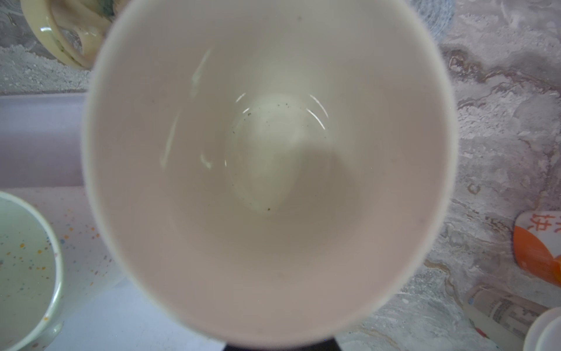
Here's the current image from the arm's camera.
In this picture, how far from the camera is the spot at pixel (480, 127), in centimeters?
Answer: about 22.8 centimeters
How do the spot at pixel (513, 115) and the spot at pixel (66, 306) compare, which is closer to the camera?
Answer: the spot at pixel (66, 306)
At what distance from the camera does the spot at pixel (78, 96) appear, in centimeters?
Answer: about 20.4 centimeters
